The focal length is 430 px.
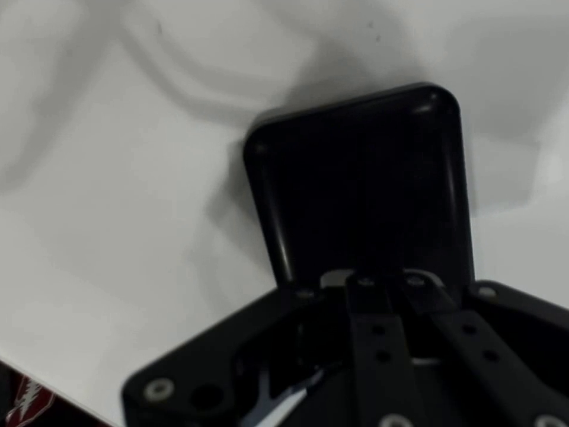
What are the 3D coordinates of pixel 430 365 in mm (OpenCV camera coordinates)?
(32, 33, 95)

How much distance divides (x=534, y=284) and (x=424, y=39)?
12.7 centimetres

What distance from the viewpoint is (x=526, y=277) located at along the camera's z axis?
8.12 inches

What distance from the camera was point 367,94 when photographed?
0.170 meters

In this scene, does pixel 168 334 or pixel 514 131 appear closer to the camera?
pixel 514 131

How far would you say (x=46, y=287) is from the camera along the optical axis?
199 mm

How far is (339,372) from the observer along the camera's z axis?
9.4 cm

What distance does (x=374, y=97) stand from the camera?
0.165m

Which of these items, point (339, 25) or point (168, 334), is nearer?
point (339, 25)

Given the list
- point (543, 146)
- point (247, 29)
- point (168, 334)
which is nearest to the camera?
point (247, 29)

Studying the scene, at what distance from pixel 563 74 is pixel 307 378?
0.503 ft

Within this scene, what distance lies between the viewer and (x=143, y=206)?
7.34 inches

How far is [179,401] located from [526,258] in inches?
7.04

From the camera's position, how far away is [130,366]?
0.217 meters

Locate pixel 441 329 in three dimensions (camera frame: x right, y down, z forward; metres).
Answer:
(0.035, 0.026, 0.097)

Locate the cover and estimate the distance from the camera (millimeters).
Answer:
[361, 183], 172 millimeters

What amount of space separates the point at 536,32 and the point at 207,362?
0.168 m

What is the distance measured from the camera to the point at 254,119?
174mm
